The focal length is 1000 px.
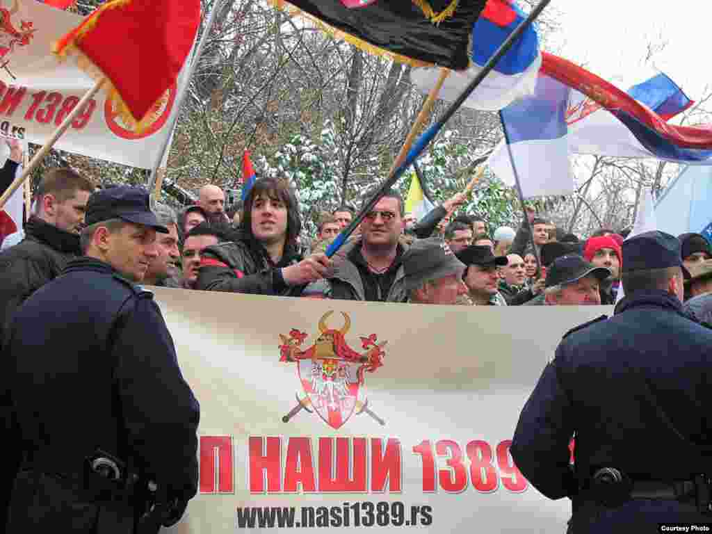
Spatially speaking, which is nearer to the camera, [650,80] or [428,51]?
[428,51]

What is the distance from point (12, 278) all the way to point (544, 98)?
5.03 m

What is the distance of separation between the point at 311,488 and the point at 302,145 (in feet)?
29.3

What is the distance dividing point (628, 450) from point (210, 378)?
190 cm

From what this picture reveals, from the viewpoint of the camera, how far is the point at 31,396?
359 cm

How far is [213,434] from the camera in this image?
14.6 feet

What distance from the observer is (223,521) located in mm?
4336

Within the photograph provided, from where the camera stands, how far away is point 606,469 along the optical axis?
368 cm

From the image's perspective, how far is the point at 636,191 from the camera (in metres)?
33.2

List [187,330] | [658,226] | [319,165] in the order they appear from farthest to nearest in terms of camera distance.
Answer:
[319,165]
[658,226]
[187,330]

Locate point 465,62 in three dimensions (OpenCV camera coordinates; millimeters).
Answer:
(539, -1004, 4914)

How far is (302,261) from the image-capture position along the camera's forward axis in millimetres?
4883

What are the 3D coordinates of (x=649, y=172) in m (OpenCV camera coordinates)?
(9.44, -3.04, 32.19)

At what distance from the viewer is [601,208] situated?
156 feet

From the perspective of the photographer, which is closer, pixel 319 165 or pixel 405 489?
pixel 405 489

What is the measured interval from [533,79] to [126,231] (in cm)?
345

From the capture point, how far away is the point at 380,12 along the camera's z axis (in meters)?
4.83

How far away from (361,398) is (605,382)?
1373 mm

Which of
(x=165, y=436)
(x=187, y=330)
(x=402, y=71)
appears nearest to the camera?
(x=165, y=436)

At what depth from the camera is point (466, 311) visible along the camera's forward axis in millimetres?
5012

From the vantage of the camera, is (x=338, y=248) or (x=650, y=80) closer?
(x=338, y=248)

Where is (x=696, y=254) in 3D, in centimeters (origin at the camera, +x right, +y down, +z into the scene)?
(230, -9, 674)

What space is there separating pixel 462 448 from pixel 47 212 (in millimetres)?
2302
